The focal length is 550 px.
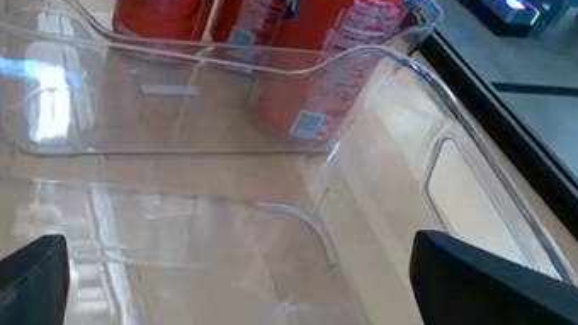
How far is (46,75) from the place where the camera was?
25.4 cm

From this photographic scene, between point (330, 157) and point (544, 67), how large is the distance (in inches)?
108.62

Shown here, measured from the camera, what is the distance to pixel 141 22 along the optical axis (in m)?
0.358

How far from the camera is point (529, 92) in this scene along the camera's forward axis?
2.629 metres

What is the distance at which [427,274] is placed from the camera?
0.355 ft

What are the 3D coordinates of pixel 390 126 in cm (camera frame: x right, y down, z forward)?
(7.5, -2.7, 44.8)

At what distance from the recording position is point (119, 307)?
24.7 cm

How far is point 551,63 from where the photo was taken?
2926mm

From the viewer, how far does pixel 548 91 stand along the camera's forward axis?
268.5cm

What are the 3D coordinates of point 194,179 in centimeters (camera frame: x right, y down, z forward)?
(-5.7, 1.0, 32.5)

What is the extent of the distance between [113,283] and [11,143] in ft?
0.348

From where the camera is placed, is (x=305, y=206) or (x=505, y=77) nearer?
(x=305, y=206)

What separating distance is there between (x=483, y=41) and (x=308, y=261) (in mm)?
2744

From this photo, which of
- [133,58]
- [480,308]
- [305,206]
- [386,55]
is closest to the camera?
[480,308]

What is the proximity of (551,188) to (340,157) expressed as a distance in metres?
0.158

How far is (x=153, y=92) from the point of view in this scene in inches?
11.05

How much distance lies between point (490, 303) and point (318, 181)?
27.7 centimetres

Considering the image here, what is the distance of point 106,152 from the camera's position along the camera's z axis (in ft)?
1.026

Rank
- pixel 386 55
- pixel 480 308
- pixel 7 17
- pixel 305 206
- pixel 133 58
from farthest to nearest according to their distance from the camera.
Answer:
pixel 305 206 → pixel 386 55 → pixel 133 58 → pixel 7 17 → pixel 480 308

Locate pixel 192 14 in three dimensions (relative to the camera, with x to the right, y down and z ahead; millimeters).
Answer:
(-63, -97, 358)

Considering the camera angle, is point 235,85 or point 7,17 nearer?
point 7,17

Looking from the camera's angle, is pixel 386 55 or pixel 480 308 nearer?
pixel 480 308

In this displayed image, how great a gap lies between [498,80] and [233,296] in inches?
98.42
